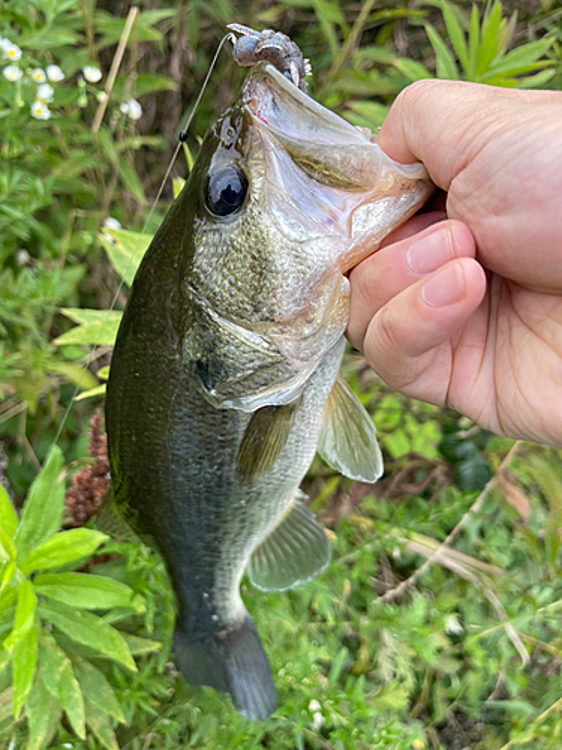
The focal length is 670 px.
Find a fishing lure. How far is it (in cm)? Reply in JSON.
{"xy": [272, 53], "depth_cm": 18.9}
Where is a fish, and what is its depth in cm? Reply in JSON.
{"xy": [246, 368], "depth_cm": 19.9}
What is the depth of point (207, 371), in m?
0.204
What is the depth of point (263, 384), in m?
0.203
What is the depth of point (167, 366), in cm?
21.2
